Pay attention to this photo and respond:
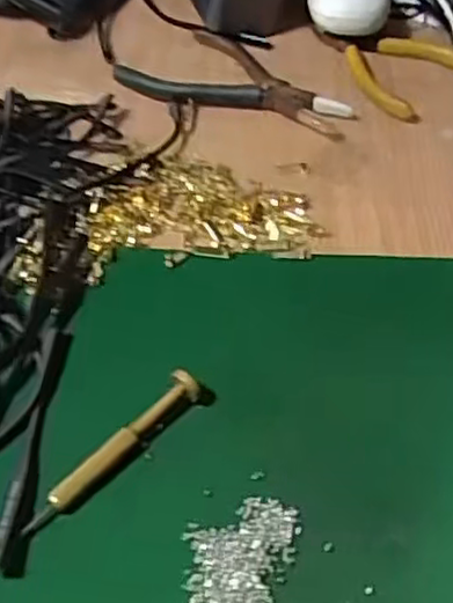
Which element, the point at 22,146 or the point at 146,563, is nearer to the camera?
the point at 146,563

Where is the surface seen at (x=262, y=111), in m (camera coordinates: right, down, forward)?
(0.023, -0.119, 0.486)

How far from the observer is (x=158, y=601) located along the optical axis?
290 millimetres

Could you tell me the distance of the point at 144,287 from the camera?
15.49 inches

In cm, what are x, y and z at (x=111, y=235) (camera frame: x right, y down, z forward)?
(-5.9, -3.5, 41.2)

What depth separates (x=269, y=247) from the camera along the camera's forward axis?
406mm

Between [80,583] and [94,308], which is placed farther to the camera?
[94,308]

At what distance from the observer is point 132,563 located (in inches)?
11.79

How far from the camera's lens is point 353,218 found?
0.424m

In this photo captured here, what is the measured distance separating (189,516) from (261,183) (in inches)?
7.91

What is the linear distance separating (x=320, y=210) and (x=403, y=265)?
58mm

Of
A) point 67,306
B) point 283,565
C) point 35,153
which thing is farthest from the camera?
point 35,153

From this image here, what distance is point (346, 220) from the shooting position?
42.4cm

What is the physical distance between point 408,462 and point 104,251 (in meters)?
0.183

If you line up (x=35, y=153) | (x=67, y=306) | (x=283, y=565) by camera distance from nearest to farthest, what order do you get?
1. (x=283, y=565)
2. (x=67, y=306)
3. (x=35, y=153)

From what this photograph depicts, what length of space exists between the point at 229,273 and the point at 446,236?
117mm

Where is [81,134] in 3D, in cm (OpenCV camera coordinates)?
(-8.7, -10.1, 47.5)

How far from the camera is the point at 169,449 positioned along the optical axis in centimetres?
33.1

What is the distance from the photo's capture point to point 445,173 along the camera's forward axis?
1.475 ft

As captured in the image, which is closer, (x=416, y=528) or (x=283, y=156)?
(x=416, y=528)

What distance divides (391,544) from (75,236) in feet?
0.710

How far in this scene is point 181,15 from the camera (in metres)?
0.560

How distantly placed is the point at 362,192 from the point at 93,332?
17.0 centimetres
